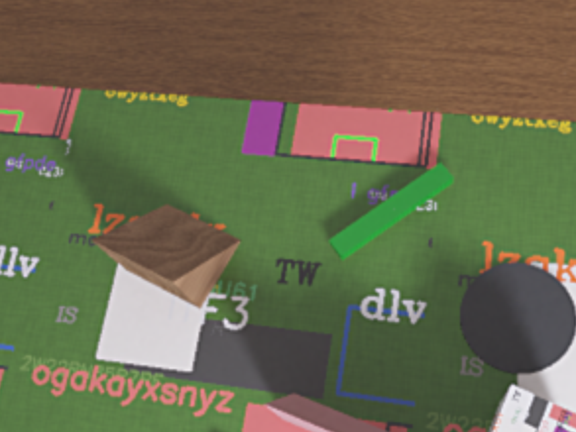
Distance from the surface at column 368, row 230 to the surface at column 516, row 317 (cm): 14.2 cm
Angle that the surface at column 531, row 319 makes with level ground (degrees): 0 degrees
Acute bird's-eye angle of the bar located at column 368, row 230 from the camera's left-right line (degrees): 34 degrees
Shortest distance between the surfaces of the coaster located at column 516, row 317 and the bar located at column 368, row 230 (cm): 8.1 cm
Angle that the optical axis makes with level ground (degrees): 67 degrees
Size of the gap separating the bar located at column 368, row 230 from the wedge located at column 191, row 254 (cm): 8.2 cm
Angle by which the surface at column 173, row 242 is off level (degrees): 49 degrees
